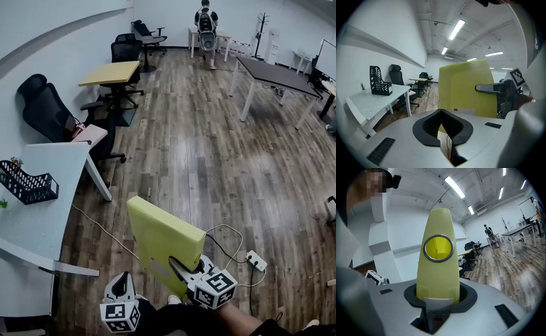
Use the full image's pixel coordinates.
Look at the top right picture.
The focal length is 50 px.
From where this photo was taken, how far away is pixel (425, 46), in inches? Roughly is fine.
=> 115 inches.
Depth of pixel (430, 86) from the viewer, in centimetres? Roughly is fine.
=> 357 centimetres.
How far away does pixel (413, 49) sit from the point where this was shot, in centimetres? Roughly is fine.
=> 148 centimetres.
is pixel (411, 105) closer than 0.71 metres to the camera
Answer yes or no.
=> No.
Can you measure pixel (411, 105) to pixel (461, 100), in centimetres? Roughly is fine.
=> 164 centimetres.
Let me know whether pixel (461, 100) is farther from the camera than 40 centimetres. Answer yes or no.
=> No.
